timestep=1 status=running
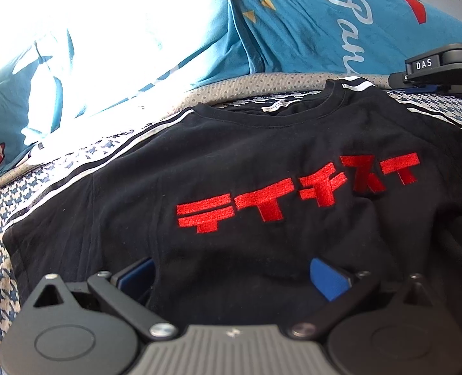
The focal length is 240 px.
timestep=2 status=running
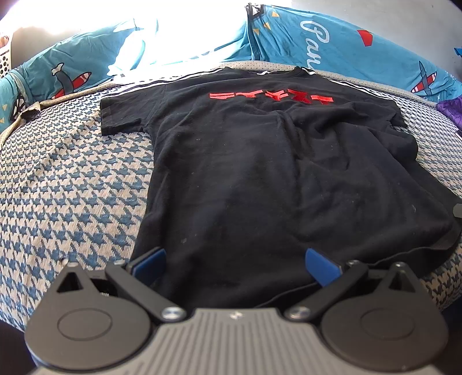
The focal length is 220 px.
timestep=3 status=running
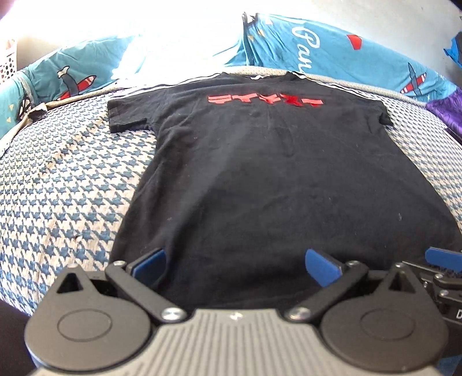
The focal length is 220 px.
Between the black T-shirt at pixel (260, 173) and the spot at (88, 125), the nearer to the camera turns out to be the black T-shirt at pixel (260, 173).
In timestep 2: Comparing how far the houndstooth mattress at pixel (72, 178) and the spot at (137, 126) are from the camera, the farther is the spot at (137, 126).
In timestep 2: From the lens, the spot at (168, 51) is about 16 inches away.
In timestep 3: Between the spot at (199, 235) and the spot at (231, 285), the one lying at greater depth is the spot at (199, 235).
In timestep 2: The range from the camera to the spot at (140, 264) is 4 inches.
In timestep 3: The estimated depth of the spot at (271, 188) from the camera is 9 inches.
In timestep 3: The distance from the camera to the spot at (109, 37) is 15 inches.
